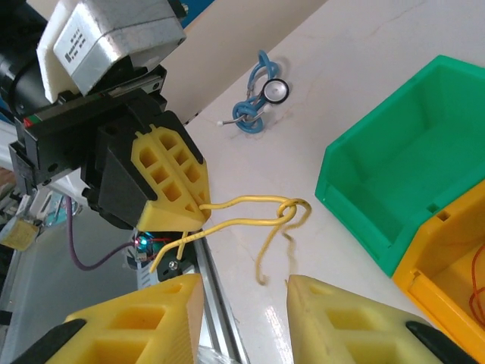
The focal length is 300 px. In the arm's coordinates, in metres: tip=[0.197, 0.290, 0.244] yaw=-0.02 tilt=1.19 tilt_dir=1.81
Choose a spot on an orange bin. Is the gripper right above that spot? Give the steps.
Orange bin: pixel (433, 272)
Going straight down, the gripper lands at: (391, 363)
Error right in the picture: about 0.055 m
Error up in the picture: about 0.063 m
Picture right, in the arm's axes = (cos(yaw), sin(yaw)) = (cos(-0.02), sin(-0.02)) = (1.000, -0.020)
Picture up, in the arm's axes = (-sin(yaw), cos(yaw)) = (0.020, 1.000)
Move = error right * picture right + error up * picture up = 0.055 * (1.000, -0.020) + 0.063 * (0.020, 1.000) = (0.056, 0.062) m
Goal = tip + move = (0.197, 0.290) + (0.056, 0.062) = (0.253, 0.352) m
Length of the move = sqrt(0.056^2 + 0.062^2) = 0.084 m
Lined up (within 0.02 m)? 0.084 >= 0.02, so no
